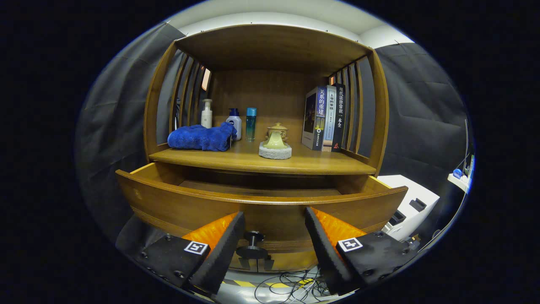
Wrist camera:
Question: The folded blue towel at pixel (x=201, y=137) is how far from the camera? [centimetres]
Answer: 30.4 cm

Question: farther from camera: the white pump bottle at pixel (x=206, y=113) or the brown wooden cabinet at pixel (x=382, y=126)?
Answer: the white pump bottle

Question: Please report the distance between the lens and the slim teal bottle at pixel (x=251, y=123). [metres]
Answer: 0.510 m

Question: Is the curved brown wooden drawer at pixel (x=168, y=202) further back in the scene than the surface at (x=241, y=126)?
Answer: no

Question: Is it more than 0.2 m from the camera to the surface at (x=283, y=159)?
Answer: yes

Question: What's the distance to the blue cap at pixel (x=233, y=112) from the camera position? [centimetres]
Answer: 49.6 cm

